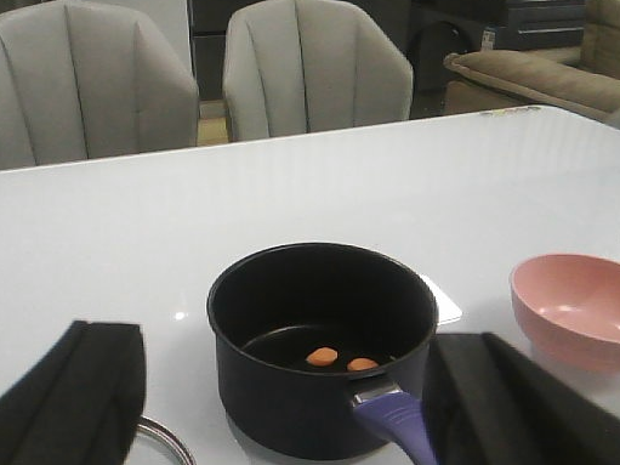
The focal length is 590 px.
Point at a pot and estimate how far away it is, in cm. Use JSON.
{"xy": [289, 301], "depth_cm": 52.8}
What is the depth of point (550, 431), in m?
0.082
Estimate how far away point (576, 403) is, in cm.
8.4
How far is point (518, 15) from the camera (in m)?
2.002
